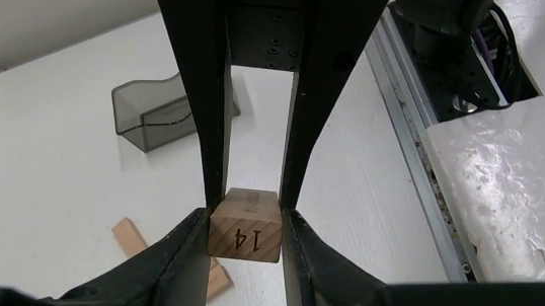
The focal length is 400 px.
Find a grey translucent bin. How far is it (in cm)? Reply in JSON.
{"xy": [152, 113], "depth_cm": 59.2}
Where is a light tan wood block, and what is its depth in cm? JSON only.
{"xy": [247, 220], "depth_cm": 13.5}
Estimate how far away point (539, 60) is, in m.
0.459
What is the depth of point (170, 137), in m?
0.555
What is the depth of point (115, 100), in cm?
53.8
